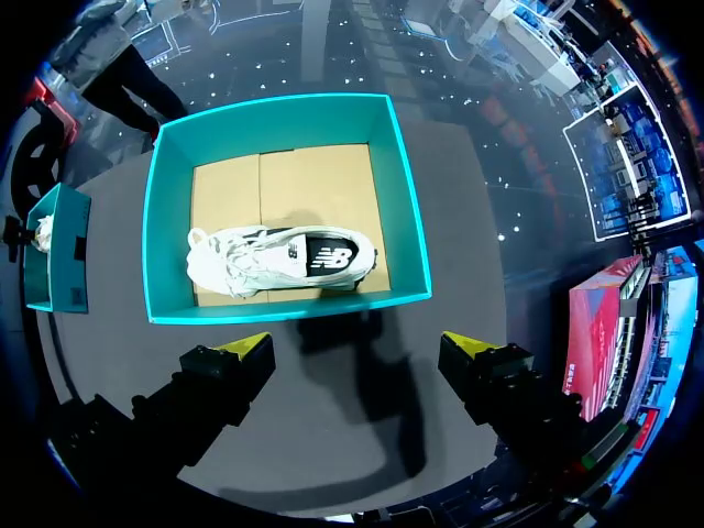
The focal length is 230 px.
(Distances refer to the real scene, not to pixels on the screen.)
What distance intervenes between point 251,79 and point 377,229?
0.49 meters

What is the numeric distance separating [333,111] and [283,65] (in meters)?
0.32

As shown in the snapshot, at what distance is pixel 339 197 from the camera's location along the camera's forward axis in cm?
40.6

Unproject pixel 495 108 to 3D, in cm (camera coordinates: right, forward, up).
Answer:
(47.3, 57.9, 49.6)

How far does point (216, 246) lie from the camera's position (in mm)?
296

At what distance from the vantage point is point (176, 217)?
11.88 inches

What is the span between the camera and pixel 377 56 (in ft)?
1.62

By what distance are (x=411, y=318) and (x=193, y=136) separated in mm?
500

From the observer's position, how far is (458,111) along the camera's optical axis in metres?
0.53

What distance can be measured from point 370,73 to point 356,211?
406 mm

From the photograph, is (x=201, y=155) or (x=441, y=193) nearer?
(x=201, y=155)

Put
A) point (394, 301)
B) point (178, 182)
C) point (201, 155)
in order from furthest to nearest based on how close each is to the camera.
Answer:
point (201, 155) → point (178, 182) → point (394, 301)

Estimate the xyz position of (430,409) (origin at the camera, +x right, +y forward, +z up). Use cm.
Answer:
(15.2, 38.6, -32.3)

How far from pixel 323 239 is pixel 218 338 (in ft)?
0.85

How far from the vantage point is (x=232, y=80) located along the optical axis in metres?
0.40

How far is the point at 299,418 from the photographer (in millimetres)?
343

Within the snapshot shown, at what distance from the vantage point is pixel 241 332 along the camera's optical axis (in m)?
0.35

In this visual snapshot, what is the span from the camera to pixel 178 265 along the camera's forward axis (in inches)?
11.79

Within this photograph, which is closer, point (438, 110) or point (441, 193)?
point (441, 193)

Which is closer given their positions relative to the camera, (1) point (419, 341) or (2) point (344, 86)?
(1) point (419, 341)

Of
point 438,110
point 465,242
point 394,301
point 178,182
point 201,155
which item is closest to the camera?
point 394,301

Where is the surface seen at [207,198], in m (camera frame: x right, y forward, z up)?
(-0.278, 0.361, 0.102)

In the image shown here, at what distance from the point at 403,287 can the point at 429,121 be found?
0.41 metres
